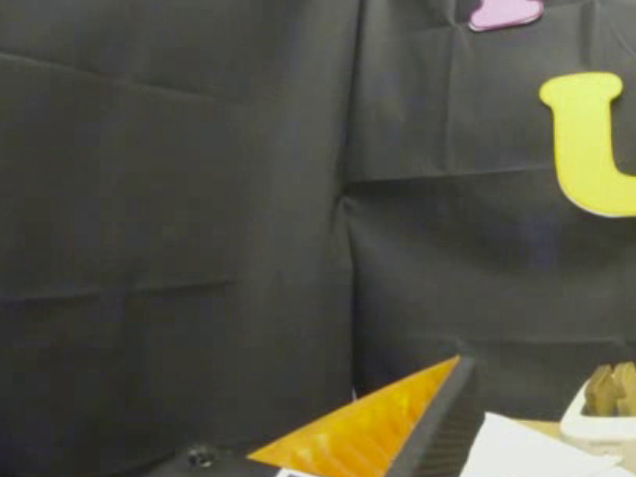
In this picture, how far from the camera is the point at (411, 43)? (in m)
1.168 m
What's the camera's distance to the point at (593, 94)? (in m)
0.809 m
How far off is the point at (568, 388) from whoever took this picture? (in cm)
87.8 cm
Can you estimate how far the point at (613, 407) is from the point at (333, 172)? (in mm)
917 mm
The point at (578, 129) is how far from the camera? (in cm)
83.3 cm
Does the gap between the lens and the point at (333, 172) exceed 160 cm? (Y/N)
N
